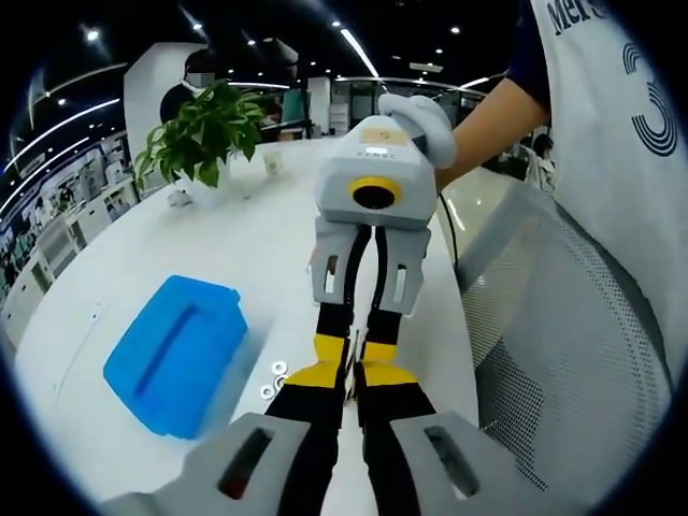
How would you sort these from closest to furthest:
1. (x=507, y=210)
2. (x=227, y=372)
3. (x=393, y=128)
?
1. (x=393, y=128)
2. (x=227, y=372)
3. (x=507, y=210)

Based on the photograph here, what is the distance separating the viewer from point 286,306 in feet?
0.861

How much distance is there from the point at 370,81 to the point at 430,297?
6458 mm

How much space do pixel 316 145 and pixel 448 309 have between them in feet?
4.226

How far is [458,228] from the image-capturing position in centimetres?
207.0

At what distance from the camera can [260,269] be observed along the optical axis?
0.321 metres

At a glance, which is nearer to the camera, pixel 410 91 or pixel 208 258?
pixel 208 258

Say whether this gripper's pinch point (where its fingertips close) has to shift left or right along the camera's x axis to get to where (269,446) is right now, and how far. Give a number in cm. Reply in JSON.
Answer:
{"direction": "left", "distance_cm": 2.5}

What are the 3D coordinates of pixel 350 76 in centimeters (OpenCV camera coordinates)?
(6.7, -483.5, 457.8)

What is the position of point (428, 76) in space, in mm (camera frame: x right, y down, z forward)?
(2088, -4772, 4221)

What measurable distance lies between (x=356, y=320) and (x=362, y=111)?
21.022 feet

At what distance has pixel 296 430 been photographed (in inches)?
2.04

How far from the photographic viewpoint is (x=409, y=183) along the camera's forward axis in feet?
0.347

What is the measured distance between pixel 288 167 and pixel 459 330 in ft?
2.701

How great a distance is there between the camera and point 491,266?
263 mm

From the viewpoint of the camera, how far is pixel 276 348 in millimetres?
215

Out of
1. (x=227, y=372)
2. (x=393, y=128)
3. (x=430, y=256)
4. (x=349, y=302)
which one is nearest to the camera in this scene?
(x=393, y=128)

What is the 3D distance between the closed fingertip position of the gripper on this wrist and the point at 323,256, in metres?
0.079

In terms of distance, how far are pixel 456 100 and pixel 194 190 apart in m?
6.389

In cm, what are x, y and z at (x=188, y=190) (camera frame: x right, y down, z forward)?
(-49.5, -21.3, 55.3)

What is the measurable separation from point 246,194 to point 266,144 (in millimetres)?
1135

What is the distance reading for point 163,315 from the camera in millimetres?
205

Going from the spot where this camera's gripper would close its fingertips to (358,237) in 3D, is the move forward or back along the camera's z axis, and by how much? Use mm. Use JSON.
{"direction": "forward", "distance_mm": 48}

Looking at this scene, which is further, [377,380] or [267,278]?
[267,278]

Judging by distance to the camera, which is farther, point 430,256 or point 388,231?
point 430,256

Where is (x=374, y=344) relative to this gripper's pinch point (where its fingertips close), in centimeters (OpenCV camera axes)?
(1.4, -0.3, 2.5)

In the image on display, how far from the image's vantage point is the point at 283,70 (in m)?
3.836
